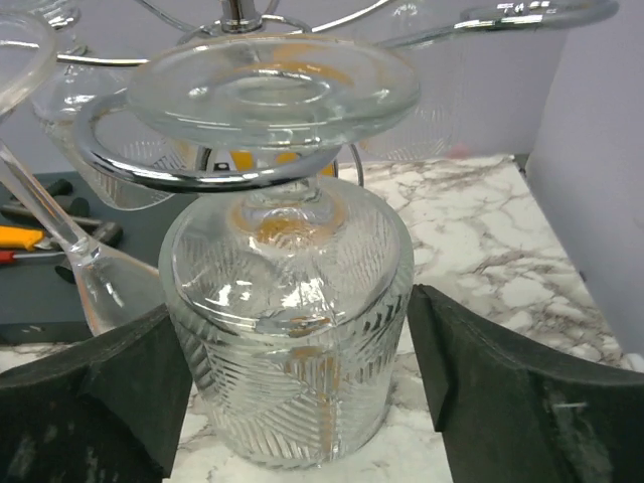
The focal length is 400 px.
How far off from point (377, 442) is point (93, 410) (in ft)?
1.045

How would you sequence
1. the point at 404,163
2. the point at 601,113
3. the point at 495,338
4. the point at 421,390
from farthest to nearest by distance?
the point at 404,163, the point at 601,113, the point at 421,390, the point at 495,338

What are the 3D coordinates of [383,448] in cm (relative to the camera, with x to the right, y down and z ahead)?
(5.2, 17.9, 34.5)

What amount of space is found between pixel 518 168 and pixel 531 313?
30.6cm

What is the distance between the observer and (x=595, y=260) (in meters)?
0.484

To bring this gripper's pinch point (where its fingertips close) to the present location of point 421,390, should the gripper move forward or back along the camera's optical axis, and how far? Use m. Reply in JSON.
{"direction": "forward", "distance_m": 0.228}

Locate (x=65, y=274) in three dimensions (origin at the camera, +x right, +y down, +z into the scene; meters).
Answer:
(-0.291, 0.033, 0.438)

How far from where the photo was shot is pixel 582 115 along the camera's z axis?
50.0cm

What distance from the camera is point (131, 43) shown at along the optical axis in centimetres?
53.5

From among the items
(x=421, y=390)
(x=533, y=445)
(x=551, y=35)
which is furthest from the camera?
(x=551, y=35)

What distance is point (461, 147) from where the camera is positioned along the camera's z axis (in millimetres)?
638

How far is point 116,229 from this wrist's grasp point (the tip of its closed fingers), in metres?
0.425

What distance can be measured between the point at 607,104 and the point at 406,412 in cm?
41.4

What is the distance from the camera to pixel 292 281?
0.111m

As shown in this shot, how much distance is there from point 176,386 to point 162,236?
1.347 ft

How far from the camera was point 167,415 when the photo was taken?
0.114m

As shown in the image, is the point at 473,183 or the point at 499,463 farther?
the point at 473,183

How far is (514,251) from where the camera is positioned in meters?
0.492

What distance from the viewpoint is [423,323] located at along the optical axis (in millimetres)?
140

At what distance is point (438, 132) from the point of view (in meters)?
0.620

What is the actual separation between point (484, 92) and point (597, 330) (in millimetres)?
361

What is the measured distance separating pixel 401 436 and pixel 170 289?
306 mm

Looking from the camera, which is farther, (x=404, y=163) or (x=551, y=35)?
(x=404, y=163)

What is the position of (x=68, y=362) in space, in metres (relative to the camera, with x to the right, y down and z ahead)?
(-0.054, 0.025, 0.082)

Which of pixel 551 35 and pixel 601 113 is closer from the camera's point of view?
pixel 601 113

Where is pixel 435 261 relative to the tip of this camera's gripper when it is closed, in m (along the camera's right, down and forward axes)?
(0.143, 0.001, 0.342)

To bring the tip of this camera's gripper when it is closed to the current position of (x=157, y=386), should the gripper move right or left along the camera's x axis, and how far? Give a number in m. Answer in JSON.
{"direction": "left", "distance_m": 0.040}
